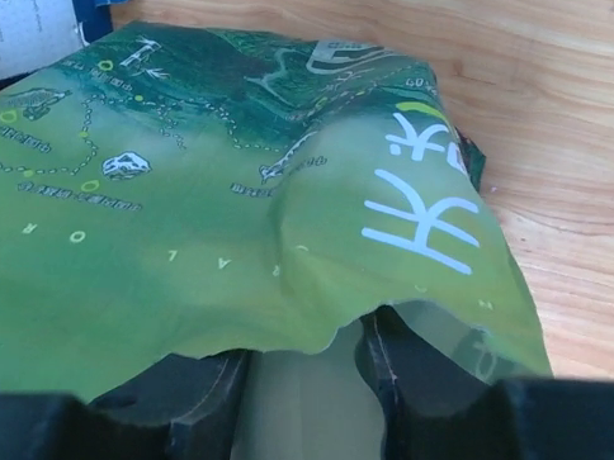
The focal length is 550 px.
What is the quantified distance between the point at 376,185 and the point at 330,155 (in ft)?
0.058

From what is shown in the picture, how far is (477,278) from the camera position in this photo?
12.3 centimetres

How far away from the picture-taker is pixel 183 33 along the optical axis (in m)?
0.220

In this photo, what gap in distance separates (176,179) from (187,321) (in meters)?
0.056

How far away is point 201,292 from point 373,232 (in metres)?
0.042

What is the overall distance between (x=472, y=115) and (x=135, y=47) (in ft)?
0.583

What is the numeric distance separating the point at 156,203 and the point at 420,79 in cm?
9.5

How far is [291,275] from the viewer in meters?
0.123

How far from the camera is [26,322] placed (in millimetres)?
120

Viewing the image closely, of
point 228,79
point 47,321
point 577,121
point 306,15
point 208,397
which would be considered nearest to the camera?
point 208,397

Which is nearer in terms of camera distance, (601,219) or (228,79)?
(228,79)

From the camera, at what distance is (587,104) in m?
0.278

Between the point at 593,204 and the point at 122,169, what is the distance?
9.44 inches

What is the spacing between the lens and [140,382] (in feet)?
0.275

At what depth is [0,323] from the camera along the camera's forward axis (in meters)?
0.119

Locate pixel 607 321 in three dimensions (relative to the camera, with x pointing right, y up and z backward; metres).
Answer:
(0.163, -0.050, -0.294)

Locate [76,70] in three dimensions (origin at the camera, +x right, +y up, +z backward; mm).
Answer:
(-81, 56, -190)

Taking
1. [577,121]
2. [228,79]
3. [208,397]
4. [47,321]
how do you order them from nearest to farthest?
[208,397] → [47,321] → [228,79] → [577,121]

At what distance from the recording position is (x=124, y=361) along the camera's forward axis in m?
0.113

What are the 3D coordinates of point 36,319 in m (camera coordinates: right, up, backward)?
(-0.060, -0.020, -0.120)

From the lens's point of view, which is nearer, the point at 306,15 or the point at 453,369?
the point at 453,369

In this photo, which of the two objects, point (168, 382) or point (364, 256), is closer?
point (168, 382)

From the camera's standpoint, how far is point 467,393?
0.077m
